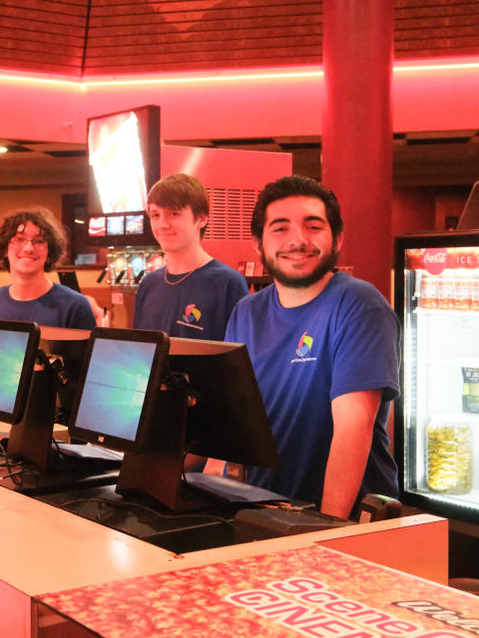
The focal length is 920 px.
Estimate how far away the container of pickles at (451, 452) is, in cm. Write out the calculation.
Edge pixels: (448, 420), (448, 494)
True span ≈ 33.9 cm
Apparent span = 494 - 420 = 74 px
Depth = focal length × true span / apparent span = 920 × 33.9 / 74 = 421.5 cm
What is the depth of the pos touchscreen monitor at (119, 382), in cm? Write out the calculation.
Edge pixels: (135, 330), (108, 447)
True span ≈ 25.6 cm
Apparent span = √((135 - 108)² + (447 - 330)²) = 120 px
Depth = focal length × true span / apparent span = 920 × 25.6 / 120 = 196.3 cm
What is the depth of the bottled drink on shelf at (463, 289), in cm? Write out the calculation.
Edge pixels: (463, 272), (461, 311)
True span ≈ 17.4 cm
Apparent span = √((463 - 461)² + (311 - 272)²) = 39 px
Depth = focal length × true span / apparent span = 920 × 17.4 / 39 = 410.5 cm
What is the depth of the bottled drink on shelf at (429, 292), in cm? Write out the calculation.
Edge pixels: (430, 275), (429, 309)
True span ≈ 16.1 cm
Apparent span = √((430 - 429)² + (309 - 275)²) = 34 px
Depth = focal length × true span / apparent span = 920 × 16.1 / 34 = 435.6 cm
